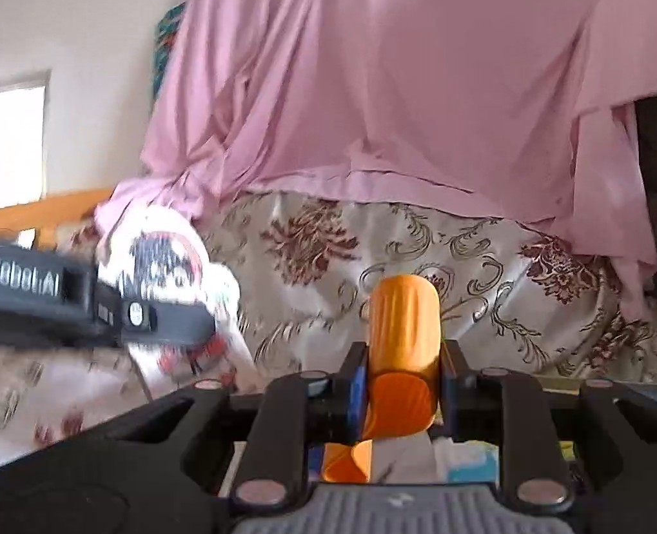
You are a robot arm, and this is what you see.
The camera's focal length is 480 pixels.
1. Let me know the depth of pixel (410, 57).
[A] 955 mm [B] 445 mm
A
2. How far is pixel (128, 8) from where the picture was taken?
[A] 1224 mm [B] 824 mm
A
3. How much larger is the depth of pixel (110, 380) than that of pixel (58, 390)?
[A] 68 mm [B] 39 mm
A
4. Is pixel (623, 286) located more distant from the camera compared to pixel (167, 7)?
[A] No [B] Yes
A
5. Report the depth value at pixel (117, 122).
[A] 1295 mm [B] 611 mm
A
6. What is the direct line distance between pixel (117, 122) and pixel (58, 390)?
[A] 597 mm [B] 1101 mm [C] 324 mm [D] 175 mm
B
